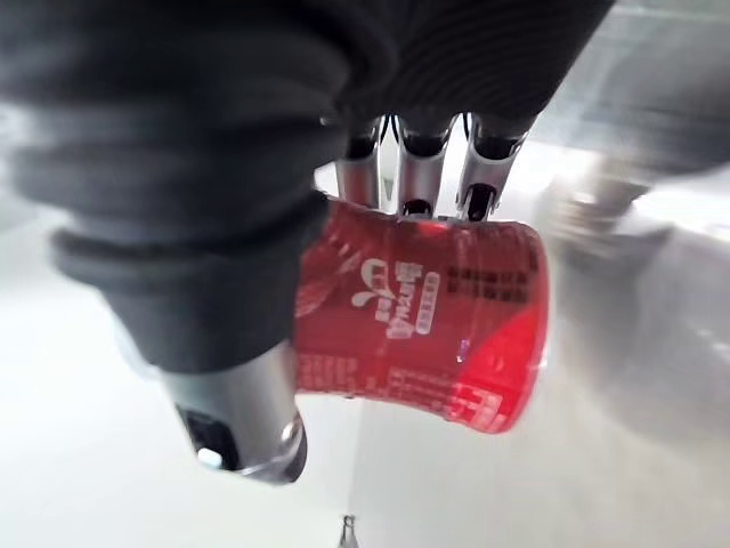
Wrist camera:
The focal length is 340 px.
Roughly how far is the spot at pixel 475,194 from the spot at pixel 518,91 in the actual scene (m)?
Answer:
0.071
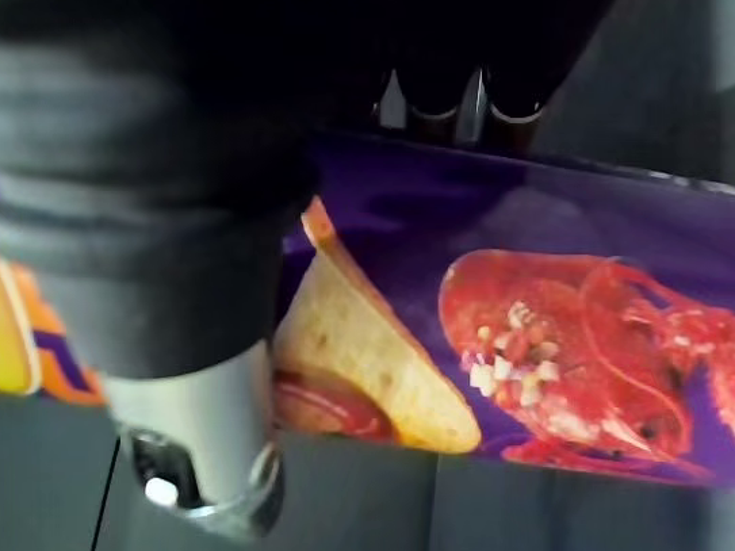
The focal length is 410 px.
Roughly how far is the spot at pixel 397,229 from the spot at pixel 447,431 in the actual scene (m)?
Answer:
0.046
